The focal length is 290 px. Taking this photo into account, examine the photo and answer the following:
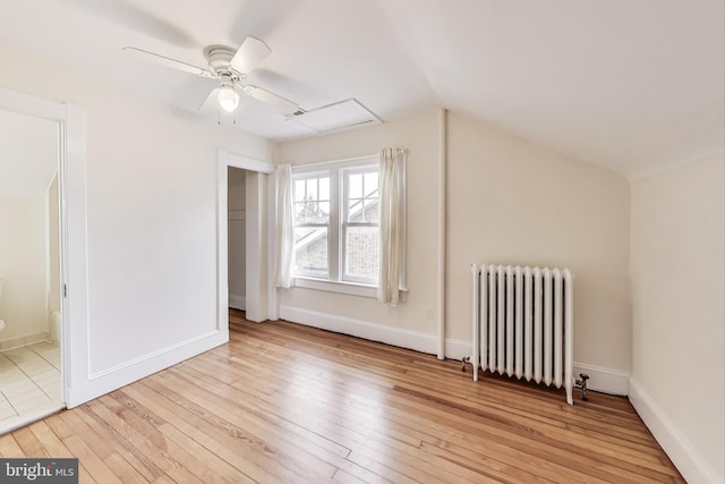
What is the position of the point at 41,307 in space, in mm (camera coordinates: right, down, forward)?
(-3559, 728, 3164)

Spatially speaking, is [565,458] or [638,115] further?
[565,458]

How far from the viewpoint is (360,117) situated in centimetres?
290

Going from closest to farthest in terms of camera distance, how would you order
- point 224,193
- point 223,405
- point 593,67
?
1. point 593,67
2. point 223,405
3. point 224,193

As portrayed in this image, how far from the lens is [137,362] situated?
241cm

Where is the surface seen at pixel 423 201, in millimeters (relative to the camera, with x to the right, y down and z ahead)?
(614, -413, 2895)

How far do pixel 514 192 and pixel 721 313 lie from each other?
1463 millimetres

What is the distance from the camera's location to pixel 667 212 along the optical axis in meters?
1.64

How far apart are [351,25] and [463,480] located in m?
2.47

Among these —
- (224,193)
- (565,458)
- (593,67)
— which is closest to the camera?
(593,67)

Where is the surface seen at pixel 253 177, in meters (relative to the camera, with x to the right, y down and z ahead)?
(-1.46, -0.86, 3.82)

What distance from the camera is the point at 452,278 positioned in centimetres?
276

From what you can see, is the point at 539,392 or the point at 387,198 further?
the point at 387,198

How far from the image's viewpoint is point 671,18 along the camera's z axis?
771mm

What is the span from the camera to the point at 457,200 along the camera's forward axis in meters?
2.72

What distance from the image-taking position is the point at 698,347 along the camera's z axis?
1360 mm

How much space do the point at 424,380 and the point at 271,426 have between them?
1246 mm

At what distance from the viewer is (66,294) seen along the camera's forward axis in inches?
79.4

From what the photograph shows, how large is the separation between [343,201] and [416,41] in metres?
2.02

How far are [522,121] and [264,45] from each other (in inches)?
70.1

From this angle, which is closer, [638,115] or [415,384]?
[638,115]

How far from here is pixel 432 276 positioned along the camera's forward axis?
2867 millimetres

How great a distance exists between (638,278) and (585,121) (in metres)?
1.18
